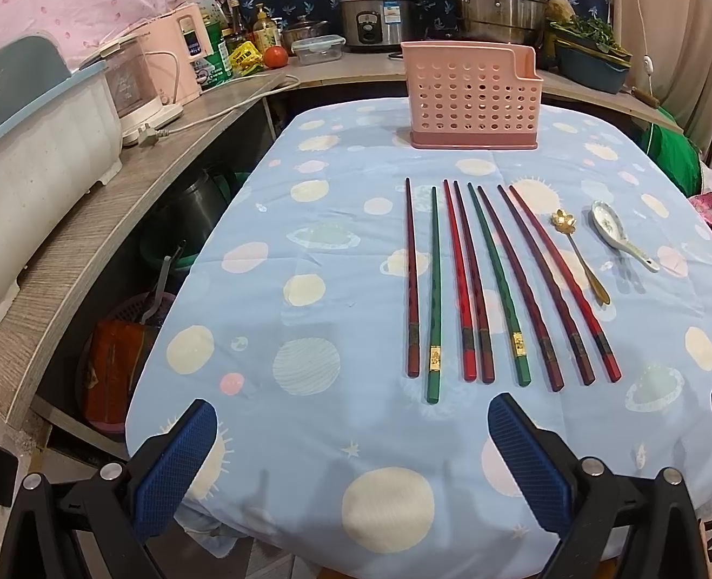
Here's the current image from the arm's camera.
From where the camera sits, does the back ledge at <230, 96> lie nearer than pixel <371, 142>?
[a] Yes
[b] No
b
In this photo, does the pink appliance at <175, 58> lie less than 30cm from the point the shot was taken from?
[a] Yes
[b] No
b
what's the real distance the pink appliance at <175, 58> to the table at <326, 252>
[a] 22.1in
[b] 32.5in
a
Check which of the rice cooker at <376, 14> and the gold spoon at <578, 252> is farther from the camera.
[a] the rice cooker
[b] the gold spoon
a
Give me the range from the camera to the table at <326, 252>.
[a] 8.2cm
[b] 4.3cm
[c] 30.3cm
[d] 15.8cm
c
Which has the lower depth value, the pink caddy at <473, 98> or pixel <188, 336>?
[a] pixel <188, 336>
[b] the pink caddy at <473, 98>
a
